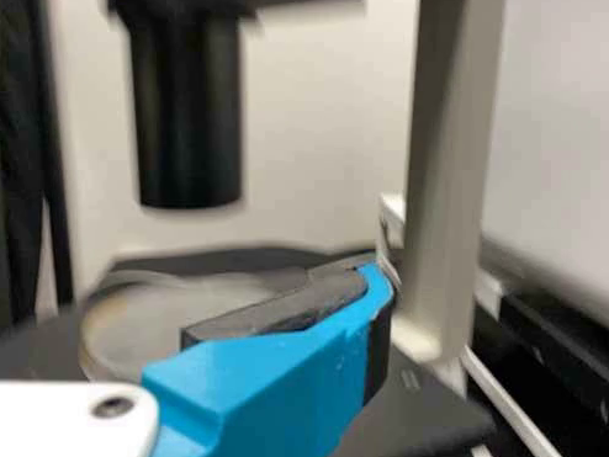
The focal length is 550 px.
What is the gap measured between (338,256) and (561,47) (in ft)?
2.050

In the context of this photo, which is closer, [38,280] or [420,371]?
[420,371]

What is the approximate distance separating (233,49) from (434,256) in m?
0.145

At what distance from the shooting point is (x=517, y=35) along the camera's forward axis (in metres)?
0.369

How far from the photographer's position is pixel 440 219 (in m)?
0.268

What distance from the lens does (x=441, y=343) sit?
282 millimetres

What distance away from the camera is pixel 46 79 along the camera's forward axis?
32.80 inches

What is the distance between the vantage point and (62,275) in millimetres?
934

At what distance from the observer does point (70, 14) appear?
83.1cm

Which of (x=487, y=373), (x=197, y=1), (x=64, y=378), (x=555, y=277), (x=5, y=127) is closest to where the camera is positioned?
(x=197, y=1)

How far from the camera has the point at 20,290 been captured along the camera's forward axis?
2.982 feet

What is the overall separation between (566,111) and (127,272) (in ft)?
2.338

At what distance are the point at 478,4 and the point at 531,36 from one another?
141 millimetres

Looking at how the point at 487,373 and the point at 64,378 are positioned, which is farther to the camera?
the point at 487,373

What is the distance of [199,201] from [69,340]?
4.24 inches

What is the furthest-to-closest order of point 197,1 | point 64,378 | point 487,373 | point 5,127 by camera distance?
point 5,127, point 487,373, point 64,378, point 197,1

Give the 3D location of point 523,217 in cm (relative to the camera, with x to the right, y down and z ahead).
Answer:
(14.5, -0.7, 37.0)

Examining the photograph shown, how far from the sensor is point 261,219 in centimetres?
98.5

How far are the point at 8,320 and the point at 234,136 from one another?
0.860 meters

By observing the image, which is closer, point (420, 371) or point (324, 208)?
point (420, 371)

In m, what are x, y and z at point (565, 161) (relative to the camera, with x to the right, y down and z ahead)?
(0.153, -0.039, 0.327)

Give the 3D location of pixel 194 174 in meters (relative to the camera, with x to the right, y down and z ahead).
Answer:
(-0.039, -0.019, 0.197)

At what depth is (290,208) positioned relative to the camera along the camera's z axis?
98.8cm
